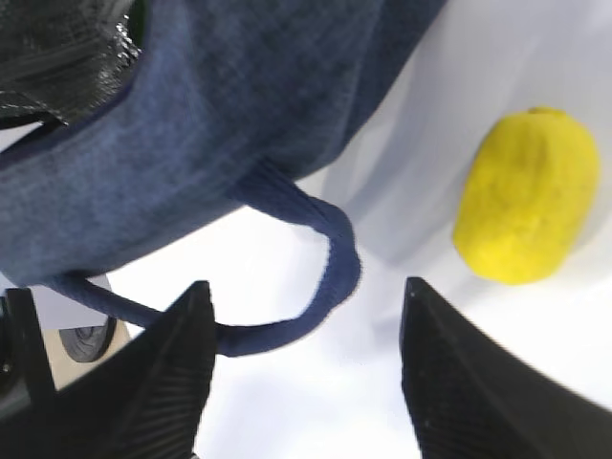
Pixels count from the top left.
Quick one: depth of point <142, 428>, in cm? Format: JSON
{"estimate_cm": 7.2}
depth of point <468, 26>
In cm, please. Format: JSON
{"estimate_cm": 20.6}
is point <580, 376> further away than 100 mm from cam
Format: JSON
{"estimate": true}
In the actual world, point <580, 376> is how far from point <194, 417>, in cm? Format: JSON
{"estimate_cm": 17.2}
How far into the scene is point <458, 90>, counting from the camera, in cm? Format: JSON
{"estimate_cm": 21.6}
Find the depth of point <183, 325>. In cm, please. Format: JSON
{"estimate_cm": 9.5}
